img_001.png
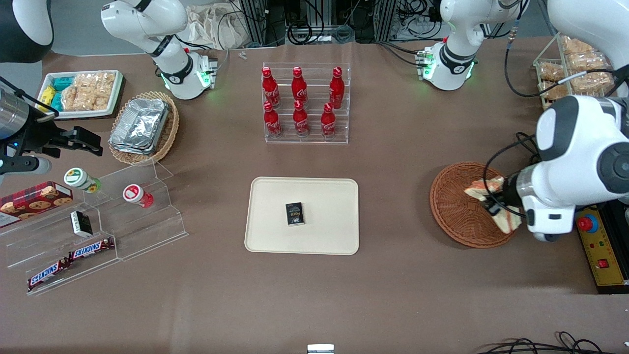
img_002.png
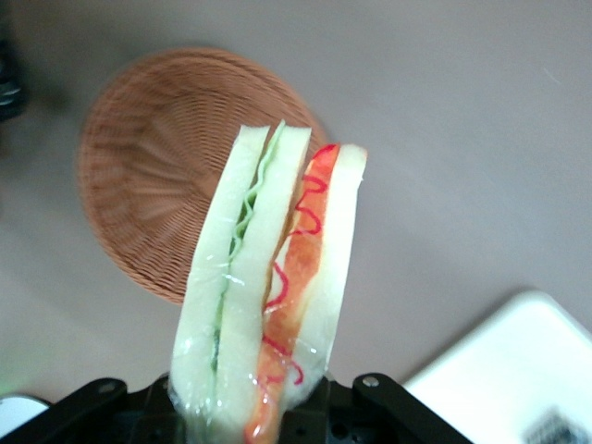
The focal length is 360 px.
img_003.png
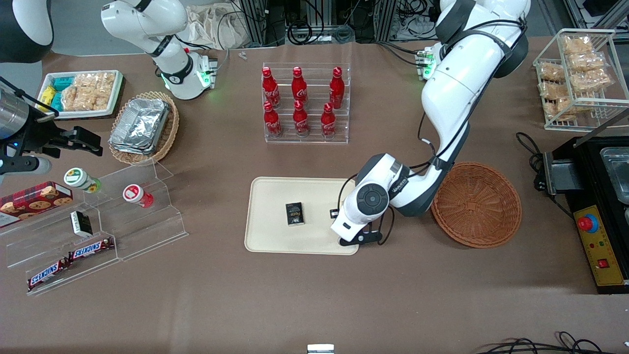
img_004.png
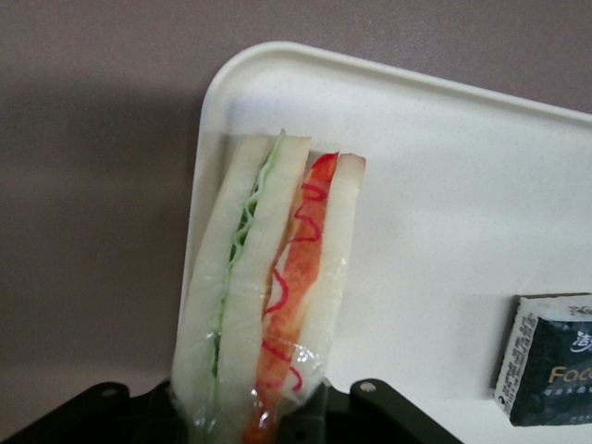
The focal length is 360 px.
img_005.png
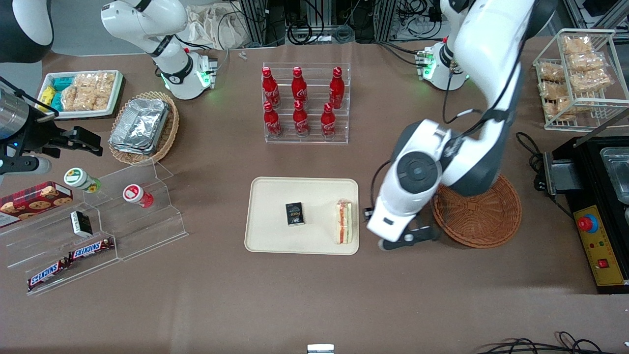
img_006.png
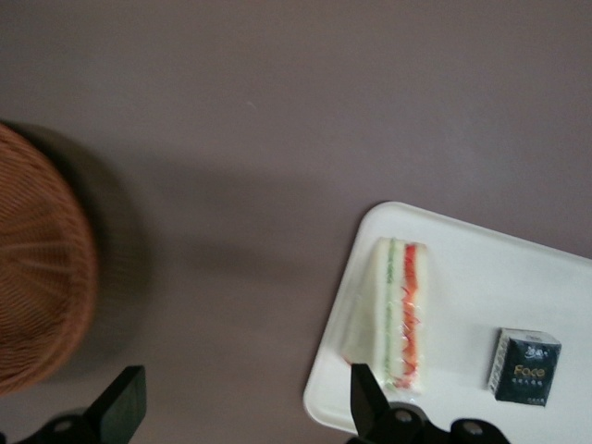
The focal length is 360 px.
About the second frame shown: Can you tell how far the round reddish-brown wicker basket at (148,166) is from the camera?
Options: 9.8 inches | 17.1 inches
17.1 inches
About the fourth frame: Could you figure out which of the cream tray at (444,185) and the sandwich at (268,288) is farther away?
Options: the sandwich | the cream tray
the cream tray
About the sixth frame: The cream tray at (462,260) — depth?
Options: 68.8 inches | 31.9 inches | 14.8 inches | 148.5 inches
14.8 inches
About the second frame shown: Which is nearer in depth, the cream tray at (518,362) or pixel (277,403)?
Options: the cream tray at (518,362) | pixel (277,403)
pixel (277,403)
